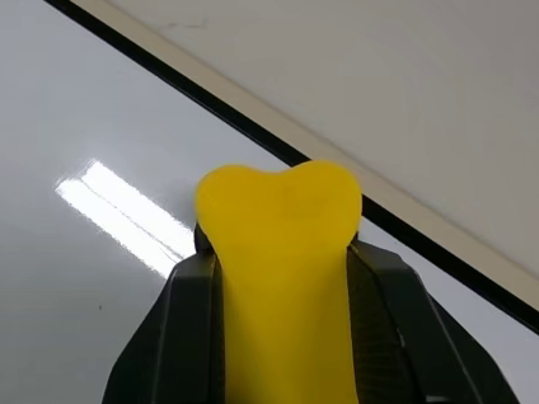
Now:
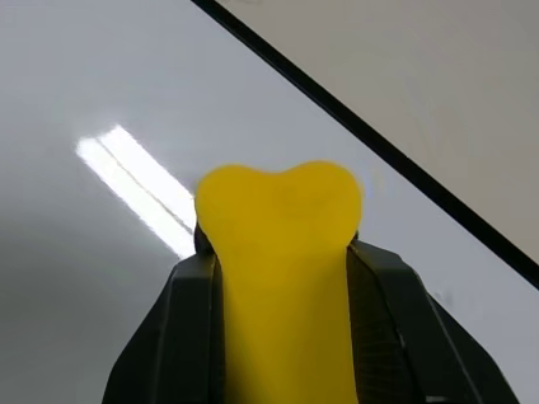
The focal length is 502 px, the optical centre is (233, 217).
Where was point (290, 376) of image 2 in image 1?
moved
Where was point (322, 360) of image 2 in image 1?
moved
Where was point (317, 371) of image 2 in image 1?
moved
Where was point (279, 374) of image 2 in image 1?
moved
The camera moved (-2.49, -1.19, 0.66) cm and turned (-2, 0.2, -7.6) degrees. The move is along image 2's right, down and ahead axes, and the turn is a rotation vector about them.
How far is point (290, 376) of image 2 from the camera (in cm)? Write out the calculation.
In image 1: it moved, so can't triangulate
Depth ≈ 8.8 cm
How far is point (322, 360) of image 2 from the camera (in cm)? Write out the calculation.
In image 1: it moved, so can't triangulate
Depth ≈ 8.9 cm
